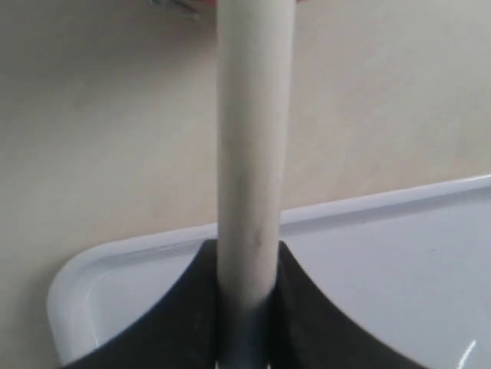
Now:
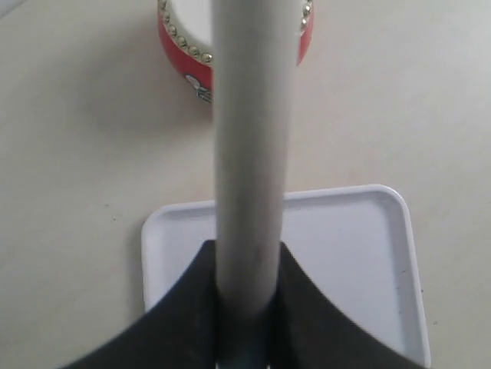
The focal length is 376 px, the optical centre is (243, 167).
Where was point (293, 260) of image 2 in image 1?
on the gripper
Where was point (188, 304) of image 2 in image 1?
on the gripper
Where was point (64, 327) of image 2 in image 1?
out of view
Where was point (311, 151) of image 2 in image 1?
[392, 109]
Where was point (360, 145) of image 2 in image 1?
[484, 92]
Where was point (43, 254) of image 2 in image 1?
out of view
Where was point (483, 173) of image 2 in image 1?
out of view
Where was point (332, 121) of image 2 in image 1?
[437, 41]
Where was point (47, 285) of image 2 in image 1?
out of view
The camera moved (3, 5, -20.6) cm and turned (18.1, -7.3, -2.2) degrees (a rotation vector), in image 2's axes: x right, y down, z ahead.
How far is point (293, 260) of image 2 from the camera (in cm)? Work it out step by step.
Match in image 1: it moves with the camera, so can't triangulate
Depth ≈ 10.1 cm
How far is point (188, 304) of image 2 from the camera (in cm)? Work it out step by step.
Match in image 1: it moves with the camera, so can't triangulate
Depth ≈ 7.9 cm
